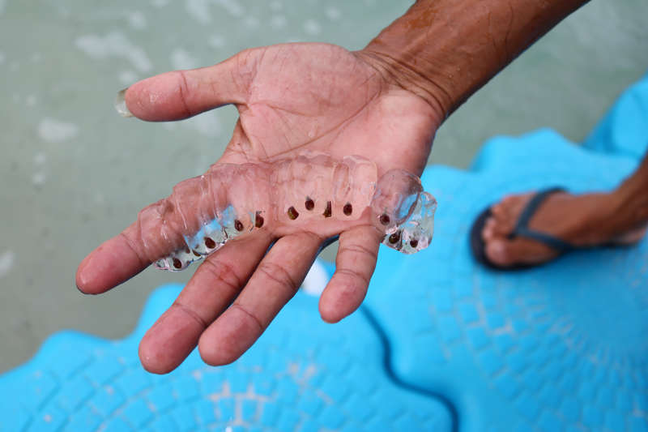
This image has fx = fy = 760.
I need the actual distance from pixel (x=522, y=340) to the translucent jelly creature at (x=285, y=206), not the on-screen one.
About 19 cm.
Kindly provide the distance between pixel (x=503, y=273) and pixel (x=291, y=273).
They're about 20 cm apart.
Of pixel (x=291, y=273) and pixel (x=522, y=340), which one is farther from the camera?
It would be pixel (x=522, y=340).
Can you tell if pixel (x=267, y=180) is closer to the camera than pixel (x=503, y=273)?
yes
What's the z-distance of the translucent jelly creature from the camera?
36 cm.
